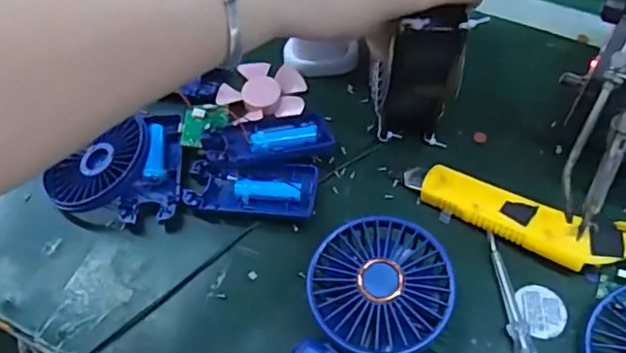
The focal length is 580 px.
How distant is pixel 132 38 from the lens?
264mm

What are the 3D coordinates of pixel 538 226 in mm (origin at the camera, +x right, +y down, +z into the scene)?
(149, 33, 387)

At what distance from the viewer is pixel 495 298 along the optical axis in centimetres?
37.9

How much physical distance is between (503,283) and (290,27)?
0.706 feet

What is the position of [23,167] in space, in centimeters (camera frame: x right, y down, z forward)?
(-12.4, -0.4, 25.1)

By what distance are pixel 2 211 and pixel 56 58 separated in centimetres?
23.7

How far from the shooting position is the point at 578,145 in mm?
295

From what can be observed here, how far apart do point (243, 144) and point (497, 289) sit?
207 mm

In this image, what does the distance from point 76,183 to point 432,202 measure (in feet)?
0.856

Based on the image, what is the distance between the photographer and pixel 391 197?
429 millimetres

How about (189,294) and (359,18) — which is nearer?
(359,18)

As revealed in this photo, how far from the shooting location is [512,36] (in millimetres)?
488

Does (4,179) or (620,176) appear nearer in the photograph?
(4,179)

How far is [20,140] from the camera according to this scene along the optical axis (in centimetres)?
24.5

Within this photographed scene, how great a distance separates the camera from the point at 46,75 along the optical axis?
9.78 inches

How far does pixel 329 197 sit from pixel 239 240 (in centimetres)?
7.4

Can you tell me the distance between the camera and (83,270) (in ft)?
1.337

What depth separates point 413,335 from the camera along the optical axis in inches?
13.23

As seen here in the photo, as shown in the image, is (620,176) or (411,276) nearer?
(411,276)

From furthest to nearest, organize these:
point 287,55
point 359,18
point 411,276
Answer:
point 287,55, point 411,276, point 359,18

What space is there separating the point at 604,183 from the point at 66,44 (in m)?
0.268

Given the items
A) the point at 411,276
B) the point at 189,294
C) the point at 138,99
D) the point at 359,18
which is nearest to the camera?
the point at 138,99

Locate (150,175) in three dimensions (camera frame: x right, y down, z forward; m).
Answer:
(-0.121, -0.001, 0.435)
